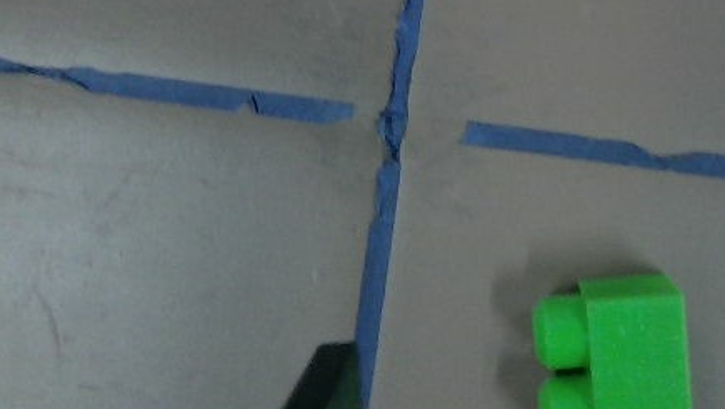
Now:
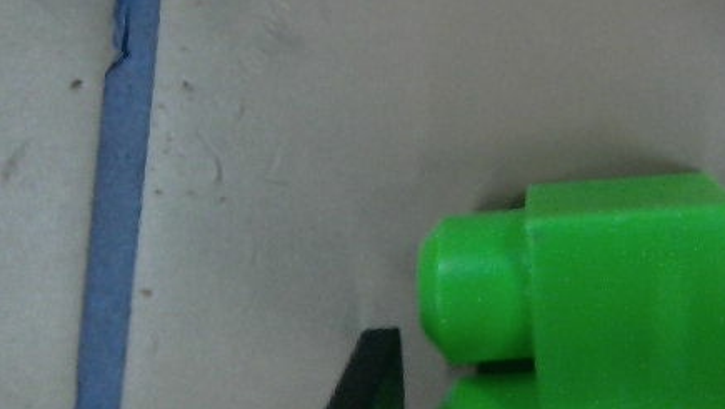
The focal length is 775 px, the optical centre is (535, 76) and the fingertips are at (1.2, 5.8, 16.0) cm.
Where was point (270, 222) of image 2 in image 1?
[450, 298]
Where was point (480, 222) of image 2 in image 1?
[563, 301]
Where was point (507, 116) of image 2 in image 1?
[568, 245]
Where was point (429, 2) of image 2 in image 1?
[530, 189]
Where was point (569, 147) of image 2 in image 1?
[598, 261]
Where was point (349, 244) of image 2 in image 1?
[489, 309]
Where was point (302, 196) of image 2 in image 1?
[467, 285]
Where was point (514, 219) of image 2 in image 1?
[578, 300]
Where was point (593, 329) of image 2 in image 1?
[617, 355]
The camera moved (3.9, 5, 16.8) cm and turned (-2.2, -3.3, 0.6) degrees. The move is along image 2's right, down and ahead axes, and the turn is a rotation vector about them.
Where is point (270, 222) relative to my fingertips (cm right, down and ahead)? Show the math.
Match in image 1: (450, 298)
Lens distortion: small
With the camera's turn undone = (450, 298) rotated by (2.2, 3.3, -0.6) degrees = (498, 266)
Disparity in x = 498 - 270 = 228 px
Pixels from centre = 498 - 535 = -37 px
Depth = (focal length * move right - pixels from centre * move ahead) / disparity = (775 * 3.9 - (-37) * 16.8) / 228 = (3022.5 - (-621.6)) / 228 = 3644.1 / 228 = 16.0 cm
Right of the camera = (x - centre x) * depth / focal length = (270 - 535) * 16.0 / 775 = -5.5 cm
Down from the camera = (y - centre y) * depth / focal length = (222 - 76) * 16.0 / 775 = 3.0 cm
Offset = (right, down, depth) - fingertips = (-5.5, 3.0, 16.0) - (1.2, 5.8, 16.0) = (-6.7, -2.8, 0.0) cm
Is that point where the fingertips would close? no
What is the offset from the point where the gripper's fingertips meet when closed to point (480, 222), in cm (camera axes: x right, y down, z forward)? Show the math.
Match in image 1: (563, 301)
Lens distortion: small
With the camera's turn undone = (563, 301) rotated by (2.2, 3.3, -0.6) degrees = (610, 269)
Disparity in x = 610 - 480 = 130 px
Pixels from centre = 610 - 535 = 75 px
Depth = (focal length * move right - pixels from centre * move ahead) / disparity = (775 * 3.9 - 75 * 16.8) / 130 = (3022.5 - 1260) / 130 = 1762.5 / 130 = 13.6 cm
Right of the camera = (x - centre x) * depth / focal length = (480 - 535) * 13.6 / 775 = -1.0 cm
Down from the camera = (y - centre y) * depth / focal length = (222 - 76) * 13.6 / 775 = 2.6 cm
Offset = (right, down, depth) - fingertips = (-1.0, 2.6, 13.6) - (1.2, 5.8, 16.0) = (-2.2, -3.2, -2.4) cm
Is that point where the fingertips would close? no
